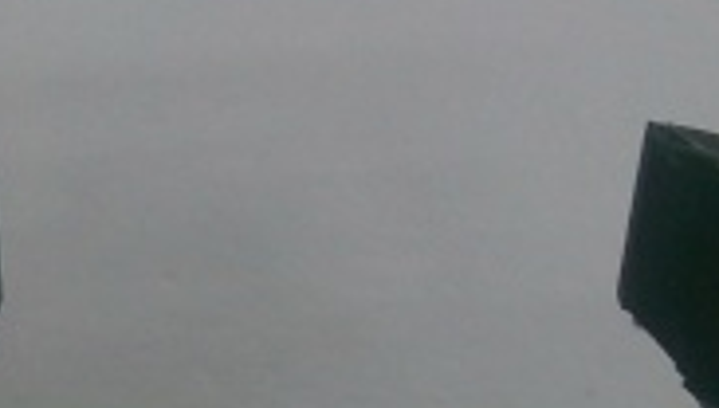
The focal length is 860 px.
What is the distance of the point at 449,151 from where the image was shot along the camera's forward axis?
0.572ft

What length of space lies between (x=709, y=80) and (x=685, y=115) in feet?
0.04

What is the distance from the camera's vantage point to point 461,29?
194 mm

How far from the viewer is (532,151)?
0.18 m

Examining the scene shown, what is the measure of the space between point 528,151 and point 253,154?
0.06 m

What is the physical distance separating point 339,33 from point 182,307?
0.07 m

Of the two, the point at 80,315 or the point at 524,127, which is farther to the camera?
the point at 524,127

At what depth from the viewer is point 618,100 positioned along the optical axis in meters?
0.19

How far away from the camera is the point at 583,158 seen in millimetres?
180

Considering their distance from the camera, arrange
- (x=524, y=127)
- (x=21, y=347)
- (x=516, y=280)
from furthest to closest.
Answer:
(x=524, y=127) → (x=516, y=280) → (x=21, y=347)

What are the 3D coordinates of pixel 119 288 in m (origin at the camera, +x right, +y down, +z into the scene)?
(-0.041, 0.015, 0.144)

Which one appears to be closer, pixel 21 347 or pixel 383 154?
pixel 21 347

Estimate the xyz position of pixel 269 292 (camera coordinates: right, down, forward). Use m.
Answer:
(-0.016, 0.015, 0.149)

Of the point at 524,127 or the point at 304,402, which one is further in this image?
the point at 524,127

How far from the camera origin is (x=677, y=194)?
9.5cm

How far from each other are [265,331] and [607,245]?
2.66 inches

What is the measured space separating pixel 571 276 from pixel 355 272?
4.0 cm

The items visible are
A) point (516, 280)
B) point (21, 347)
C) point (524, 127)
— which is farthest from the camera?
point (524, 127)

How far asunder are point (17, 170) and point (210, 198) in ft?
0.12

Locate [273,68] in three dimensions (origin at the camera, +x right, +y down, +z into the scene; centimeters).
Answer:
(-1.8, -2.8, 17.7)

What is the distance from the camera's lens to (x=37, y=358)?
0.439ft

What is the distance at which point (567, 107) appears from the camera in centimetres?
18.6

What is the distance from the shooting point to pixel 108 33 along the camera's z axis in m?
0.17
